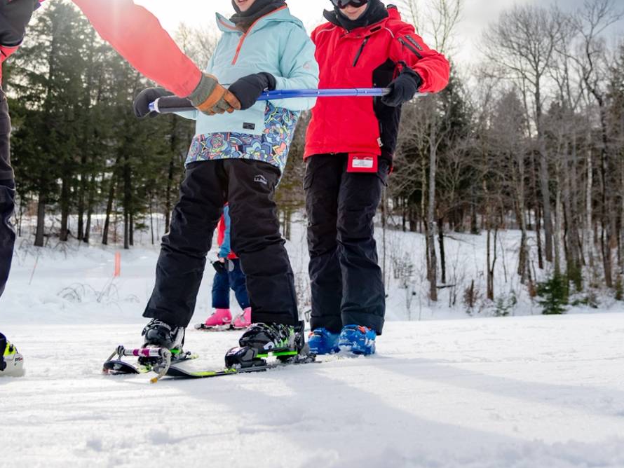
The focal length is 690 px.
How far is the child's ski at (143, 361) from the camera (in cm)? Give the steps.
Endpoints: (108, 357), (196, 357)
Physical size ≈ 31.8 cm
Size in pixels = 196 − 108 = 88 px
Depth = focal length × physical size ÷ size in pixels = 690 × 31.8 ÷ 88 = 249.3 cm
